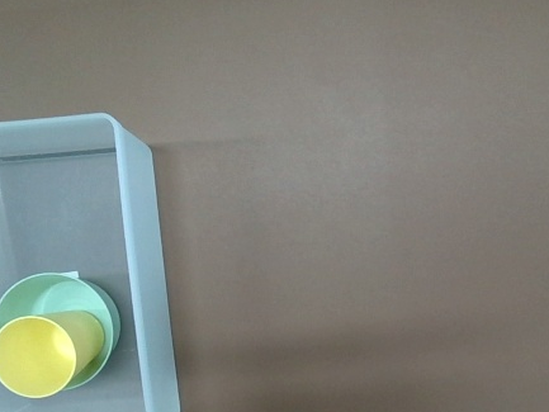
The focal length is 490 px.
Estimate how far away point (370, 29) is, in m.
0.505
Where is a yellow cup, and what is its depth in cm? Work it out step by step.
Pixel: (39, 353)
Endpoints: (43, 315), (53, 393)
Size in the image = √((53 − 43)² + (393 − 315)²) = 79 px
True size ≈ 7.3 cm
Depth = focal length × true size ÷ size in the image = 490 × 7.3 ÷ 79 = 45.3 cm
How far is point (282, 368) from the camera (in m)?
0.545
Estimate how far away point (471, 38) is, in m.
0.507
